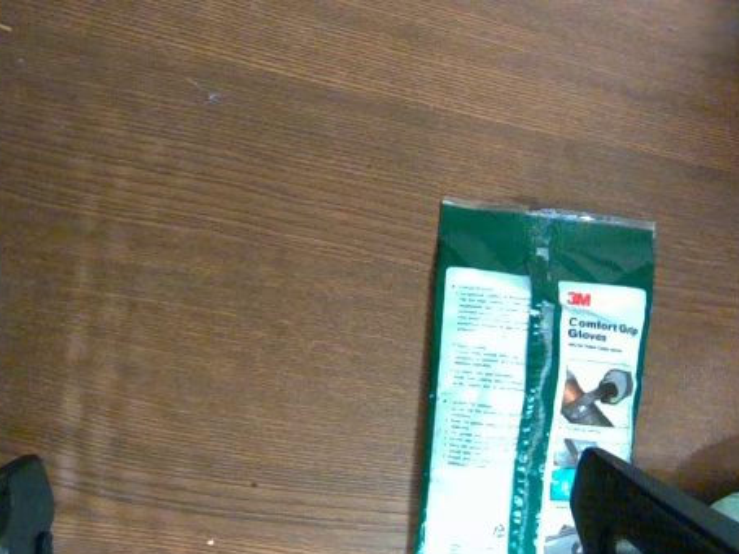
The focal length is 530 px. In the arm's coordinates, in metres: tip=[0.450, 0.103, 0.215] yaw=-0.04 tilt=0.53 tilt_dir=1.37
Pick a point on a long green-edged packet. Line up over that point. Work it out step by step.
Long green-edged packet: pixel (547, 269)
Spot straight below the gripper: (278, 376)
Error right in the picture ≈ 0.164 m
Error up in the picture ≈ 0.067 m
Picture right, in the arm's axes = (cos(yaw), sin(yaw)) = (cos(-0.04), sin(-0.04)) = (0.999, -0.040)
Picture up, in the arm's axes = (-sin(yaw), cos(yaw)) = (0.040, 0.999)
Move = error right × picture right + error up × picture up = 0.164 × (0.999, -0.040) + 0.067 × (0.040, 0.999) = (0.167, 0.060) m
New position = tip + move = (0.450, 0.103) + (0.167, 0.060) = (0.617, 0.163) m
Length of the move = √(0.167² + 0.060²) = 0.177 m
Lined up before moving (within 0.02 m)? 0.177 ≥ 0.02, so no
